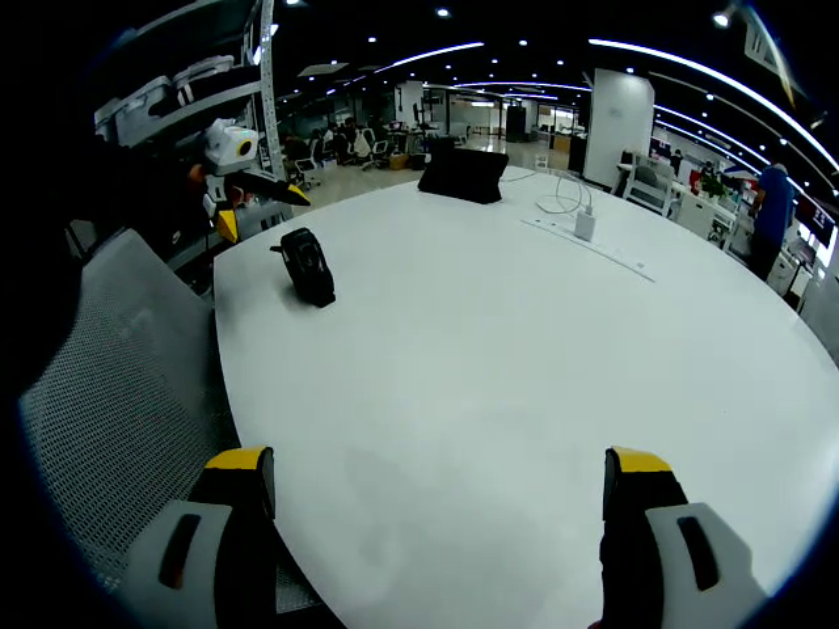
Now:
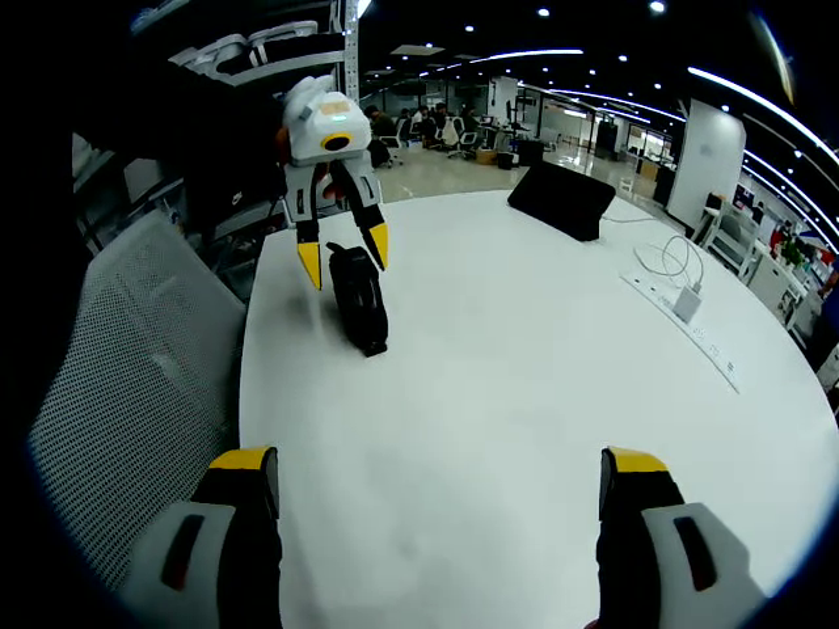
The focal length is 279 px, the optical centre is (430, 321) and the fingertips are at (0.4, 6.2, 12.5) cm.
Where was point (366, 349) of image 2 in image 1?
[317, 302]
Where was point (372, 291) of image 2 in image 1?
[318, 255]
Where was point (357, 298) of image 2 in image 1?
[307, 260]
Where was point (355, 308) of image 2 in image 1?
[307, 270]
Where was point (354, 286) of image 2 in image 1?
[304, 251]
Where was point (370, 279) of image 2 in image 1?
[315, 246]
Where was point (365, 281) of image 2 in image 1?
[311, 247]
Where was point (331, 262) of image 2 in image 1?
[283, 243]
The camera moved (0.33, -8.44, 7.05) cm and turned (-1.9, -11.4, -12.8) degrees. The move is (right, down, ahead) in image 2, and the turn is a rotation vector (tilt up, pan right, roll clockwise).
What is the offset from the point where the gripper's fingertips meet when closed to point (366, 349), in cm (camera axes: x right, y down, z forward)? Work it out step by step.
Same point in image 1: (317, 302)
Lens distortion: small
Corrected for the turn = (317, 302) rotated by (1.9, 11.4, 12.8) degrees = (384, 277)
Disparity in y = 277 - 349 = -72 px
Pixels from centre = 277 - 321 = -44 px
Depth = (focal length * move down - pixels from centre * move ahead) / disparity = (279 * (-8.44) - (-44) * 7.05) / (-72) = (-2354.76 - (-310.2)) / (-72) = -2044.56 / (-72) = 28.4 cm
Right of the camera = (x - centre x) * depth / focal length = (366 - 430) * 28.4 / 279 = -6.5 cm
Down from the camera = (y - centre y) * depth / focal length = (349 - 321) * 28.4 / 279 = 2.9 cm
Offset = (right, down, depth) - fingertips = (-6.5, 2.9, 28.4) - (0.4, 6.2, 12.5) = (-6.9, -3.3, 15.9) cm
Between the fingers? no
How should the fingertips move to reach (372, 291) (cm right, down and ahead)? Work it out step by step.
Same point in image 1: (318, 255)
Lens distortion: too large to triangulate
Depth by eye ~ 26.3 cm
Right of the camera = (x - centre x) * depth / focal length = (372 - 430) * 26.3 / 279 = -5.5 cm
Down from the camera = (y - centre y) * depth / focal length = (291 - 321) * 26.3 / 279 = -2.8 cm
Offset = (right, down, depth) - fingertips = (-5.5, -2.8, 26.3) - (0.4, 6.2, 12.5) = (-5.9, -9.0, 13.8) cm
Between the fingers? no
